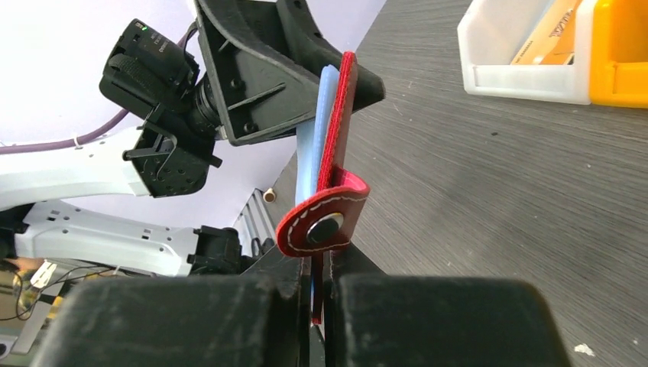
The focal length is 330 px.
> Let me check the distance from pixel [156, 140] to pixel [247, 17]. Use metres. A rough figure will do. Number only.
0.17
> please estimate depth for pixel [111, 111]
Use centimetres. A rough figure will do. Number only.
63
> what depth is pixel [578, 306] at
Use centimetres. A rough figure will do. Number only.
22
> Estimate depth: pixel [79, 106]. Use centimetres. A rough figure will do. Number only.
61
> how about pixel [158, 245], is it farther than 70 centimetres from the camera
No
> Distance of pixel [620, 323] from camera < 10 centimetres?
No
